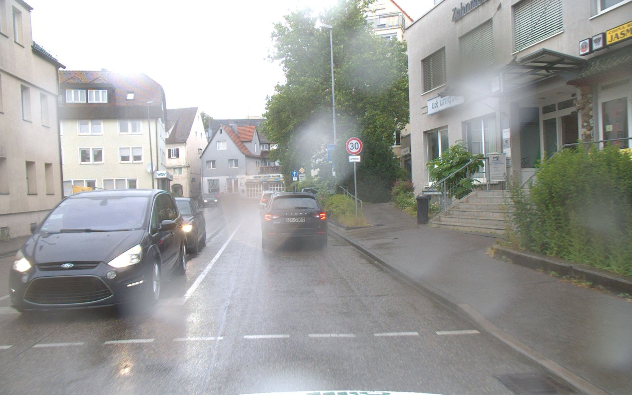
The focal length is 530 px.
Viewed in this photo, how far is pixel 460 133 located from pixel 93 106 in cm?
4293

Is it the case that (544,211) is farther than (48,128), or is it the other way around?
(48,128)

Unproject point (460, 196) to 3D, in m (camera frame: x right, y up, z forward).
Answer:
(4.79, -0.07, 18.30)

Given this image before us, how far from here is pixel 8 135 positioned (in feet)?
66.2

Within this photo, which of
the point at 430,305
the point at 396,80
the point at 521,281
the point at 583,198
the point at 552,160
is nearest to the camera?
the point at 430,305

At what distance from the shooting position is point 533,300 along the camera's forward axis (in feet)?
22.1

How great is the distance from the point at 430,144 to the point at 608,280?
58.3ft

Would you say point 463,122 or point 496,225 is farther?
point 463,122

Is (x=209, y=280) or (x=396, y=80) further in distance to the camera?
(x=396, y=80)

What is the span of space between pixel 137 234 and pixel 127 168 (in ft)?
162

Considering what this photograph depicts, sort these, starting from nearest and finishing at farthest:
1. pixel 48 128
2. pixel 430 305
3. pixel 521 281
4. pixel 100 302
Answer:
1. pixel 100 302
2. pixel 430 305
3. pixel 521 281
4. pixel 48 128

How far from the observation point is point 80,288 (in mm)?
6459

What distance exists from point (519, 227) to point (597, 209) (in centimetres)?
145

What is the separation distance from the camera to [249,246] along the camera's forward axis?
15.3 m

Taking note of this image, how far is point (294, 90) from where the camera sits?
32.2m

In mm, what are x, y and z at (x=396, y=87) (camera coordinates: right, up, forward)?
(4516, 6101, 31788)

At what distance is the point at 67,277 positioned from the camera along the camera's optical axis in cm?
644

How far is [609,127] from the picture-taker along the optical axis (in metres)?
13.9

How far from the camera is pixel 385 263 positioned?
11.1 m

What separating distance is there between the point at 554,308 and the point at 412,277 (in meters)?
2.92

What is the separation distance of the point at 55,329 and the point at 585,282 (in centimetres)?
693

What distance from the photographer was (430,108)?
22.5 m

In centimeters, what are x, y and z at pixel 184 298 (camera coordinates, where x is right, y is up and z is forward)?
(-209, -151, 812)
